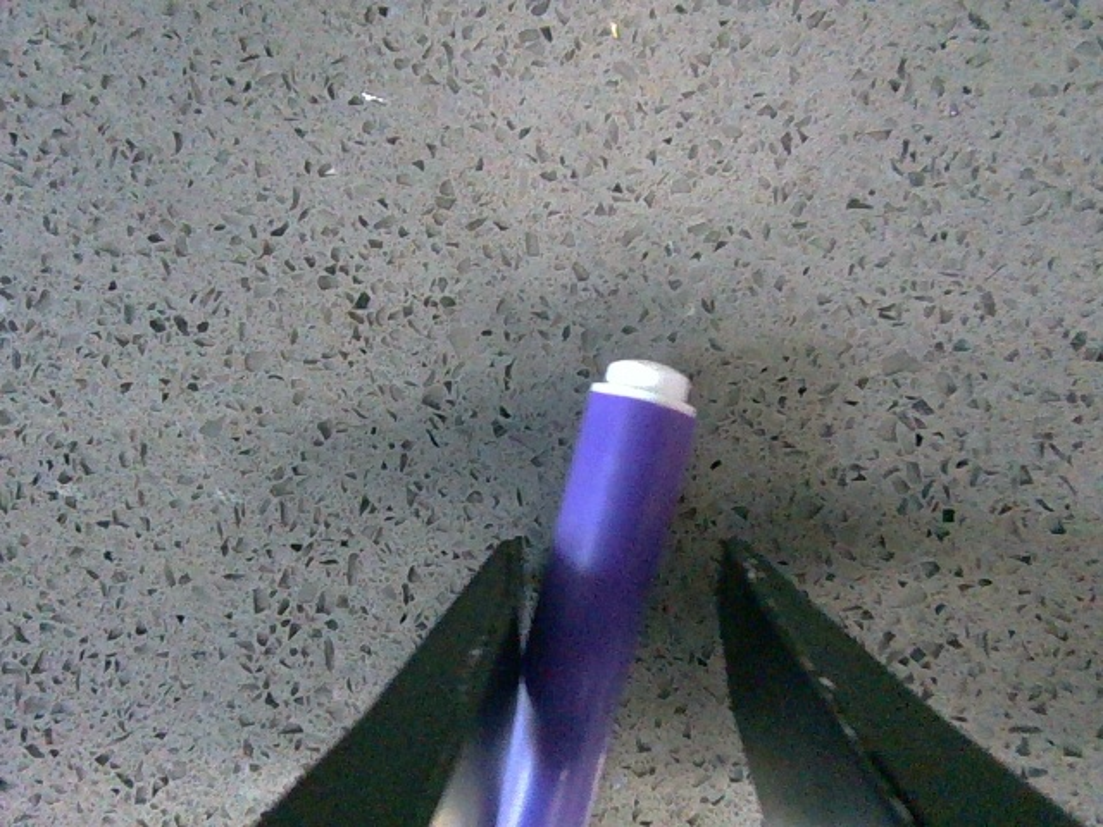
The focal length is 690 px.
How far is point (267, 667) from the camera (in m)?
0.11
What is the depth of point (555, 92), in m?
0.11
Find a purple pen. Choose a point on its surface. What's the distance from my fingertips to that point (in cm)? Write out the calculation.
Where the fingertips would meet: pixel (611, 567), depth ≈ 10.2 cm
Purple pen: pixel (638, 422), depth ≈ 9.2 cm
Ahead = object depth - fingertip depth = 9.2 - 10.2 = -1.0 cm
Right of the fingertips ≈ 0.3 cm
Down from the fingertips ≈ -2.1 cm
Total distance = √(ahead² + right² + down²) = √((-1.0)² + 0.3² + (-2.1)²) = 2.3 cm
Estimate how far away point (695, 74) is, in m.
0.11
